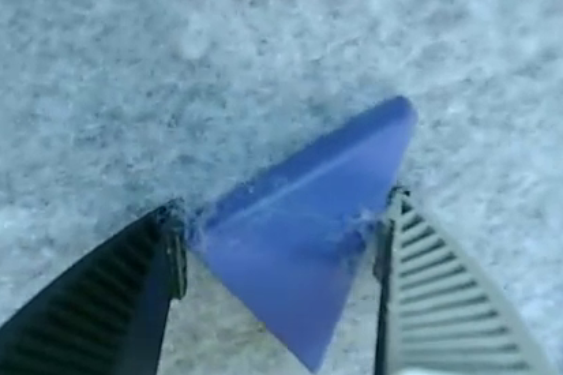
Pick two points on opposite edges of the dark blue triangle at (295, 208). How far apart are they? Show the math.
True size ≈ 2.5 cm
Edge pixels: (238, 185), (365, 237)
Apparent size = √((365 - 238)² + (237 - 185)²) = 137 px
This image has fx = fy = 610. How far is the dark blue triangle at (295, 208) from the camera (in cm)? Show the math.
Distance from the camera = focal length × true size / apparent size = 610 × 2.5 / 137 = 11.1 cm
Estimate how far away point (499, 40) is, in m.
0.101
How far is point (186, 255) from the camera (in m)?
0.118
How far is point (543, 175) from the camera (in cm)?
11.7
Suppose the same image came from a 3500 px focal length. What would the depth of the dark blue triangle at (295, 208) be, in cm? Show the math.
Distance from the camera = focal length × true size / apparent size = 3500 × 2.5 / 137 = 63.9 cm
